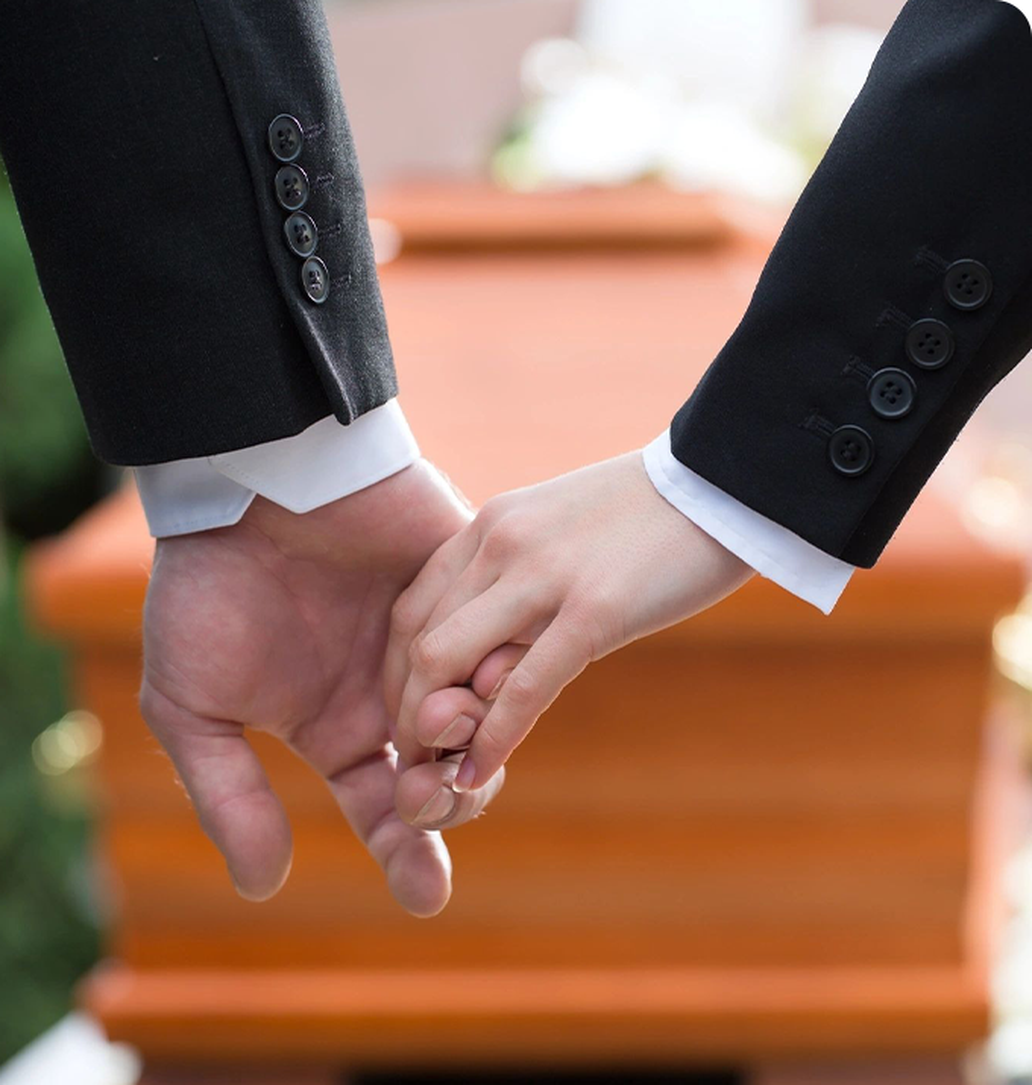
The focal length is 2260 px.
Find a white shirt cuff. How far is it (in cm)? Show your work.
Location: (276, 472)
Edges: (143, 506), (413, 436)
Span in the image = √((413 − 143)² + (506 − 436)²) = 279 px
Actual span ≈ 9.2 cm
Distance from the camera = focal length × actual span / span in the image = 2260 × 9.2 / 279 = 74.5 cm
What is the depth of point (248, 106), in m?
0.682
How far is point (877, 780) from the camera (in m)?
1.055
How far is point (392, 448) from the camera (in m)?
0.753
